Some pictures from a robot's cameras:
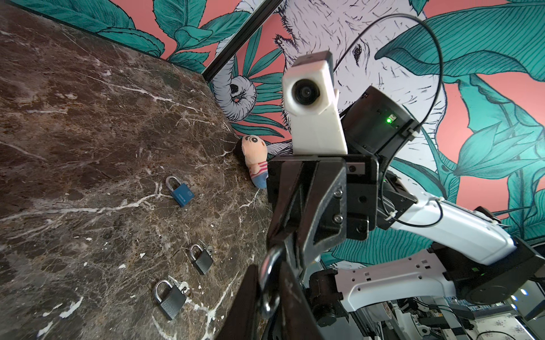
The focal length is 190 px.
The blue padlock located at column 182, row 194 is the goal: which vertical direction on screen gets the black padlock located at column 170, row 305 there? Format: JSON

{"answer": "up"}

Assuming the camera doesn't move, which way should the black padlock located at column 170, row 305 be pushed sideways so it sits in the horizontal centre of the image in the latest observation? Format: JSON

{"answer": "right"}

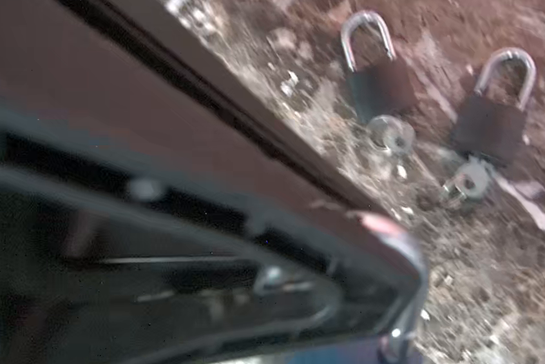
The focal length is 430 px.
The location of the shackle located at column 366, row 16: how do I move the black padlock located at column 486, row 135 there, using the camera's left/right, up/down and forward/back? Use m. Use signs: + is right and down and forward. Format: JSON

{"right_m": -0.058, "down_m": -0.065, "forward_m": 0.021}

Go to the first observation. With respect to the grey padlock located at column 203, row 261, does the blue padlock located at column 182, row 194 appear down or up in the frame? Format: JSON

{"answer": "up"}

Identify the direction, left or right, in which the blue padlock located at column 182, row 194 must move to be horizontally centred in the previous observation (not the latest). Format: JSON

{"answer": "right"}

